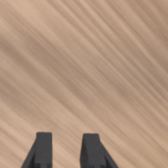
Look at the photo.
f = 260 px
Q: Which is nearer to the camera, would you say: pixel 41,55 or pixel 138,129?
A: pixel 41,55
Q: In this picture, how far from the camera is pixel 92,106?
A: 24.3 centimeters
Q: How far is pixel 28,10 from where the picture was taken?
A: 21.1 centimeters
